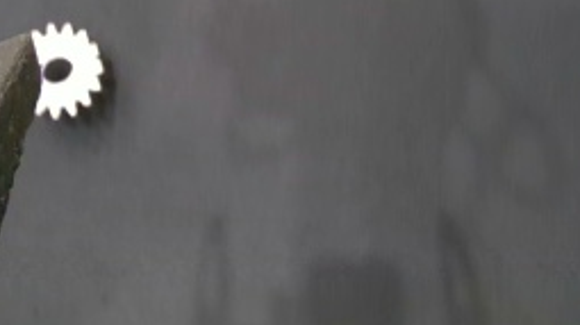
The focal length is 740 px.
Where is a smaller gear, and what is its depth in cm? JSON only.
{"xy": [71, 64], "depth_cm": 34.1}
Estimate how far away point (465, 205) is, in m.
0.336
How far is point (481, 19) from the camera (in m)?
0.352
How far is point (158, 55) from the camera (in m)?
0.361
